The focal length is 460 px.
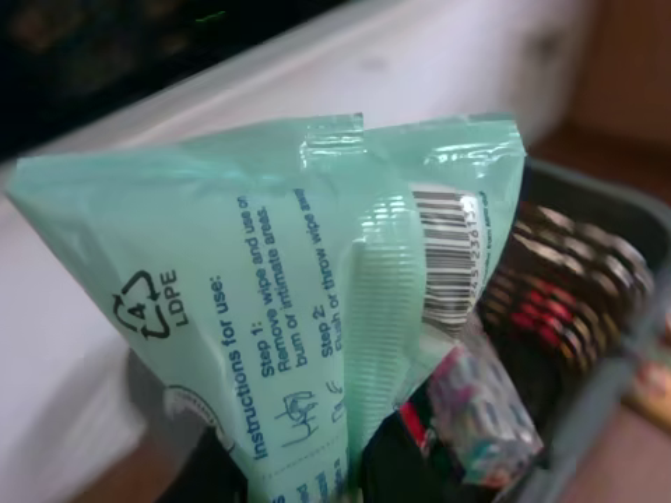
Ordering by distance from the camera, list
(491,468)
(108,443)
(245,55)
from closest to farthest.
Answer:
(491,468)
(245,55)
(108,443)

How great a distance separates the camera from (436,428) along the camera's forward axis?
47.6cm

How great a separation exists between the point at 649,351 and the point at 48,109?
545 millimetres

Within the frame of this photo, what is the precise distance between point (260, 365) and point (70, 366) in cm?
49.5

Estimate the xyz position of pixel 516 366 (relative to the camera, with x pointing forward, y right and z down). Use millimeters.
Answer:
(580, 226, 144)

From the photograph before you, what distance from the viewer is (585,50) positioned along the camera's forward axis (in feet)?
3.065

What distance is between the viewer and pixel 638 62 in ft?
2.891

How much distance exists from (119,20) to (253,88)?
0.148 m

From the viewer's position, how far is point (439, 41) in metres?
0.664

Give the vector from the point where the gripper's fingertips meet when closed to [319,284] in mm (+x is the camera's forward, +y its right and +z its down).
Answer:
(-27, 4, -29)

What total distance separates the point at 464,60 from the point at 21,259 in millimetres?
659

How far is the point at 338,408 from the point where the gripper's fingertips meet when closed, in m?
0.027

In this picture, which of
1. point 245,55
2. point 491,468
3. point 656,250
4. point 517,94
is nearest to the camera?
point 656,250

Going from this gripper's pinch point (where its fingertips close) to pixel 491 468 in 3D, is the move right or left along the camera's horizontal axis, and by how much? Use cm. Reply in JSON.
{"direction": "right", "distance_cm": 15.1}

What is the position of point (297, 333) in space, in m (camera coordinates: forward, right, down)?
(0.067, -0.006, 0.012)

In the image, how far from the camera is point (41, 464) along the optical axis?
495mm

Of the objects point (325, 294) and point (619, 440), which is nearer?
point (325, 294)

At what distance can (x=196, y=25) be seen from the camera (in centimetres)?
49.0

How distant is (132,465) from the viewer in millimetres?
579

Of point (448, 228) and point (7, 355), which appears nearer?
point (448, 228)

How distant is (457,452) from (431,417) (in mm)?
45

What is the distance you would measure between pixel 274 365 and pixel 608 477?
589 millimetres

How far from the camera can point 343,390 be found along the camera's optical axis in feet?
0.232

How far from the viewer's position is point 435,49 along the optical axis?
66.5 cm

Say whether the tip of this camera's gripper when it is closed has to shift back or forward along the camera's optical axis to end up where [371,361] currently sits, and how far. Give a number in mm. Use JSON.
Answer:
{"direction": "back", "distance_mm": 22}

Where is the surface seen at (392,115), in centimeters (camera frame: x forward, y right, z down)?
(66.4, 8.1, -19.8)

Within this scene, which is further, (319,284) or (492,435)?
(492,435)
